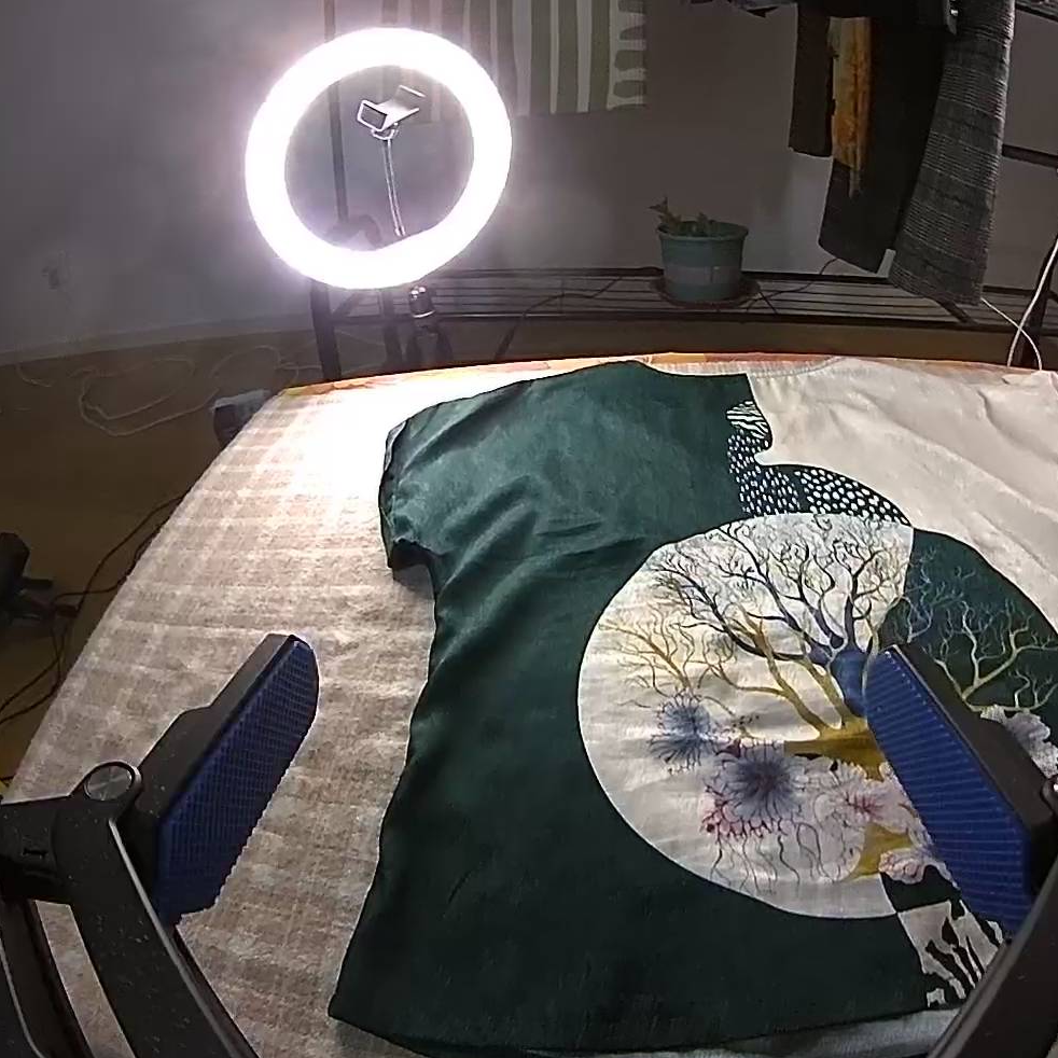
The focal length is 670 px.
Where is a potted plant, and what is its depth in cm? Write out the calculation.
Location: (699, 254)
Edge pixels: (659, 254), (742, 254)
Span in pixels = 742 - 659 = 83 px
Real span ≈ 13.0 cm
Distance from the camera = focal length · real span / span in pixels = 670 · 13.0 / 83 = 104.9 cm
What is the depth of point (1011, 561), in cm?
37.1
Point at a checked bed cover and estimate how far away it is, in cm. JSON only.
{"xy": [207, 594], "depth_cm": 39.6}
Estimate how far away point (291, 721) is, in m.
0.10
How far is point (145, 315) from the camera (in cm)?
145.9
